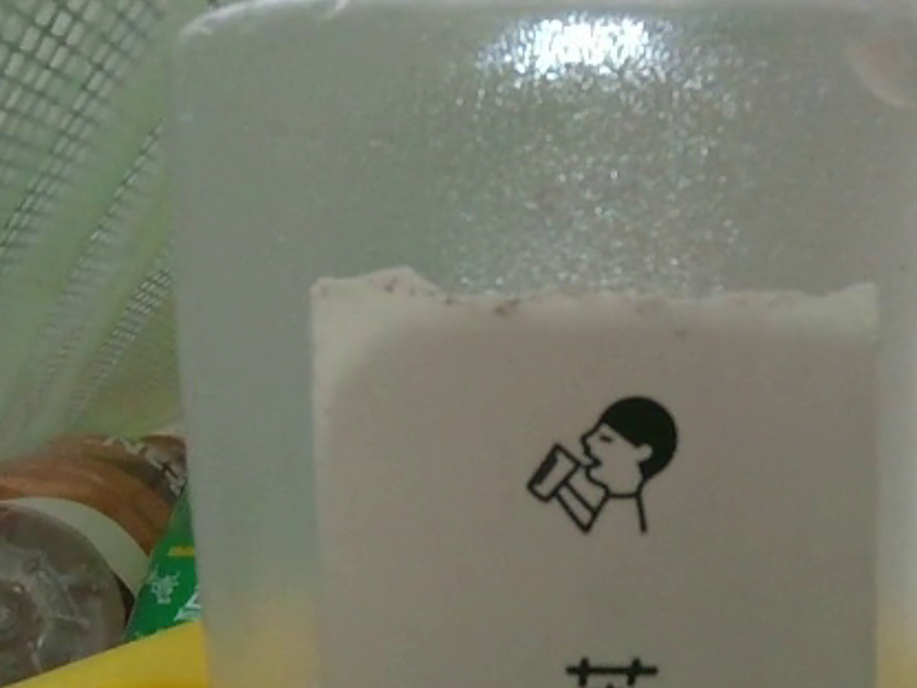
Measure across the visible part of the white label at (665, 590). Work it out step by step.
Real span ≈ 3.5 cm
Edge pixels: (329, 590), (874, 590)
Span in the image = 874 - 329 = 545 px
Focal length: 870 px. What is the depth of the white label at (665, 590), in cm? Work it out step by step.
Depth = focal length × real span / span in the image = 870 × 3.5 / 545 = 5.6 cm
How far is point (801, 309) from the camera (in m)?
0.055
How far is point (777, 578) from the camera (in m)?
0.054
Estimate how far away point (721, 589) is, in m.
0.054
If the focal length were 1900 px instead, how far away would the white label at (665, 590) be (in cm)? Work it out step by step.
Depth = focal length × real span / span in the image = 1900 × 3.5 / 545 = 12.2 cm
